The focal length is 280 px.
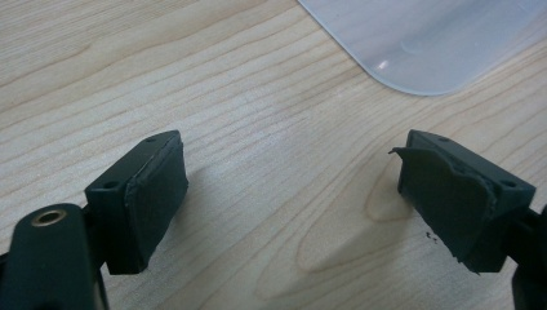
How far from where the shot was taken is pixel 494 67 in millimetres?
129

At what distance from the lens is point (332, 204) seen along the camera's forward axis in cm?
10.2

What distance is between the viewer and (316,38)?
0.13m

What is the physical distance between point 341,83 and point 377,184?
0.05m

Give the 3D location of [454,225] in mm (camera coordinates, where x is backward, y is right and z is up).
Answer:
(-71, 46, -18)

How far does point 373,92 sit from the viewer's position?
122 mm

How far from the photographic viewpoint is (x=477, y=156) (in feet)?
0.24

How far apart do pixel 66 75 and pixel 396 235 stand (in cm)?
15.1

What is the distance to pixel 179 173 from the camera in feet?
0.28

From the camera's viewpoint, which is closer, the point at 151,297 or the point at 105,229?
the point at 105,229

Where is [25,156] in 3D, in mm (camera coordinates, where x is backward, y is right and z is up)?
(-108, -96, -1)

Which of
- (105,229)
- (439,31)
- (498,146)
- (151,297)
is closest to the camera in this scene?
(105,229)

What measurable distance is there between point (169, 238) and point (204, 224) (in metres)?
0.01

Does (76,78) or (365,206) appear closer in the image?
(365,206)

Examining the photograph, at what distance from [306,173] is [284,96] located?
3.6 cm

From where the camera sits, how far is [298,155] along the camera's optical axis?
0.359ft

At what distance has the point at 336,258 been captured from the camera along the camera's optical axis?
0.10 meters

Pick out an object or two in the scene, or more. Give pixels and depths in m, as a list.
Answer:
- box (426,39): 0.135 m
